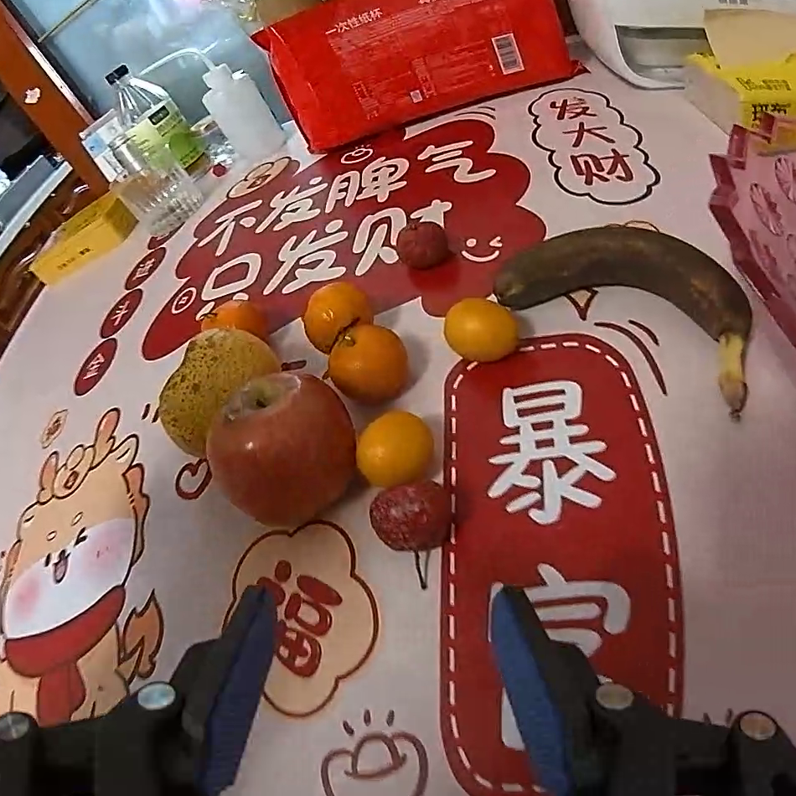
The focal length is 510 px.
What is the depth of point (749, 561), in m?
0.158
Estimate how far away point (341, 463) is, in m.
0.219
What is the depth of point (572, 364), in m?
0.231
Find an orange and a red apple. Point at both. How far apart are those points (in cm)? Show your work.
Orange: pixel (341, 304), depth ≈ 26.0 cm
Red apple: pixel (281, 444), depth ≈ 20.6 cm
Gap across the image ≈ 7.8 cm
Depth gap = 26.0 - 20.6 = 5.4 cm
Distance = √(gap across the image² + depth gap²) = √(7.8² + 5.4²) = 9.5 cm
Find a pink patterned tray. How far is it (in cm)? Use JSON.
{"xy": [779, 209], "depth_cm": 18.0}
